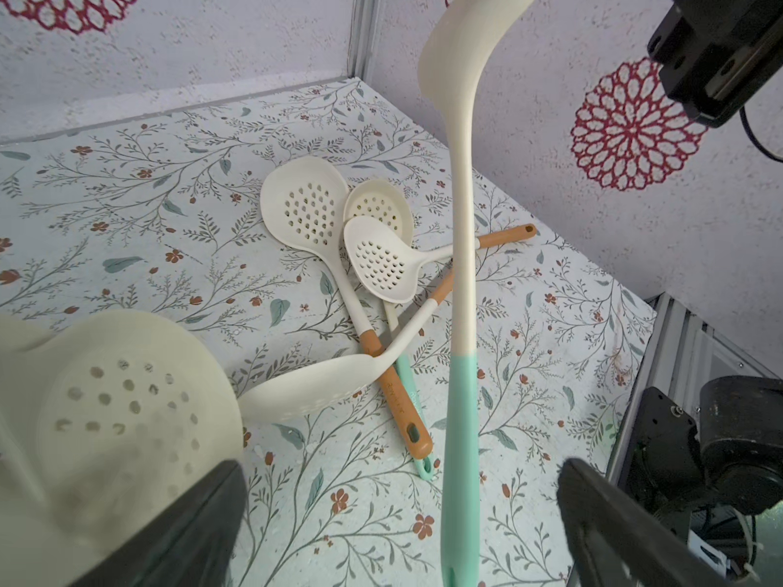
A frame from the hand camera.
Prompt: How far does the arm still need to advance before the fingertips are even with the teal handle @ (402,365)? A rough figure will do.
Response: Approx. 21 centimeters

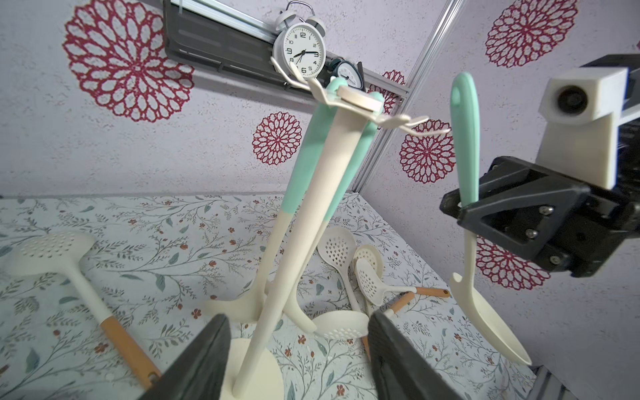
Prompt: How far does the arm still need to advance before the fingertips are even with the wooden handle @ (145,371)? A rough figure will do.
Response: Approx. 11 centimeters

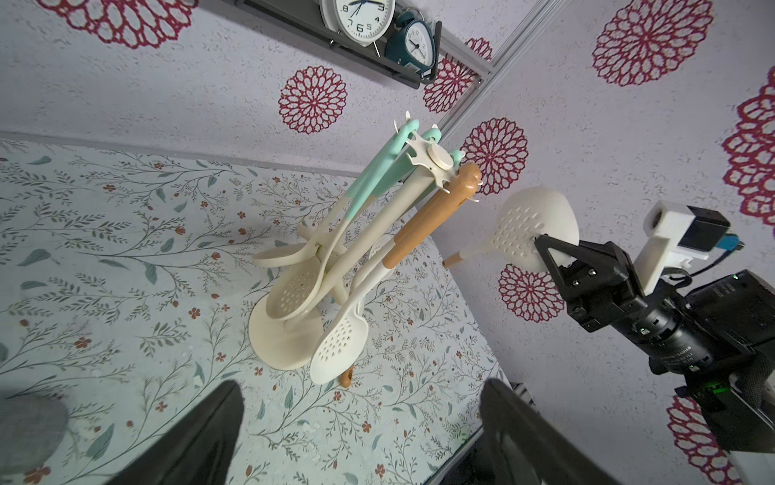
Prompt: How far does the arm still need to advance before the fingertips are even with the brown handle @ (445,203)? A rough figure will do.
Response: Approx. 16 centimeters

